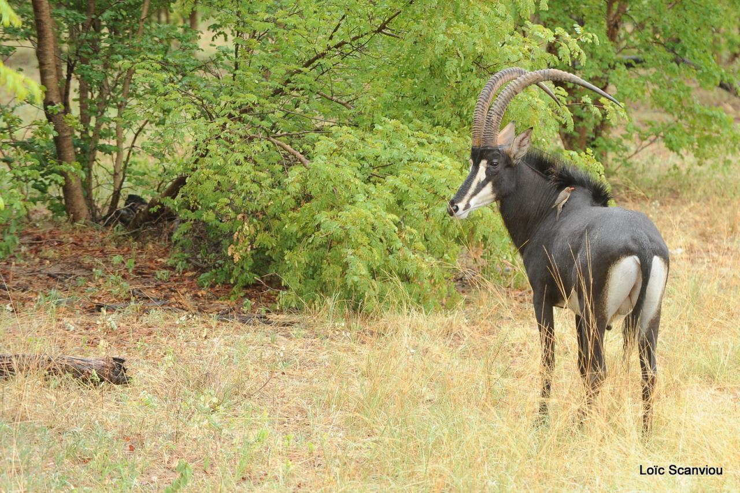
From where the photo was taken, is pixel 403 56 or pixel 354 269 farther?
pixel 403 56

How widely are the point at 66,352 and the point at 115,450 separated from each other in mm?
3386

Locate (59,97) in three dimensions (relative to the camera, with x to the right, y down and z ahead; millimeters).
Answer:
(-3570, -1717, 17578)

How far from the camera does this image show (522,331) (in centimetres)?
1392

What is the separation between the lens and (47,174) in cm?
1775

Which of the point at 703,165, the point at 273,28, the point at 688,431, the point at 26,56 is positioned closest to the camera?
the point at 688,431

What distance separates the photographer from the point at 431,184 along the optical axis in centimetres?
1414

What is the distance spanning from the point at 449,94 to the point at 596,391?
6.93 m

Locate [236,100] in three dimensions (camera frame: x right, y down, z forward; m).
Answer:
(-1.29, -1.41, 14.82)

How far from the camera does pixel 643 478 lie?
8.14 meters

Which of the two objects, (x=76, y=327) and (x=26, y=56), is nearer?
(x=76, y=327)

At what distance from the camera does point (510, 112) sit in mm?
14797

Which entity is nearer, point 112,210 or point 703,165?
point 112,210

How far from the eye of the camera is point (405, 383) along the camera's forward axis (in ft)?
34.4

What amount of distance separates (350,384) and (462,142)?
4596 millimetres

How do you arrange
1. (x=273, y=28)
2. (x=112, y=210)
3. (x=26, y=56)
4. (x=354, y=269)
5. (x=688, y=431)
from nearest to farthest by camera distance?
(x=688, y=431), (x=354, y=269), (x=273, y=28), (x=112, y=210), (x=26, y=56)

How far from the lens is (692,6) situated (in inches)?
974

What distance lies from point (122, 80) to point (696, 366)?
1001 centimetres

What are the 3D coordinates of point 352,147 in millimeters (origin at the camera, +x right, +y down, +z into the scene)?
(-171, -961, 14828)

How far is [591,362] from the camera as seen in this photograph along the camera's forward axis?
31.2ft

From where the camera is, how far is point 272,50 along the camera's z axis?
17031mm

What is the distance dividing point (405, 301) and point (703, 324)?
112 inches

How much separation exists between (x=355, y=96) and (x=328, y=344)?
14.7 feet
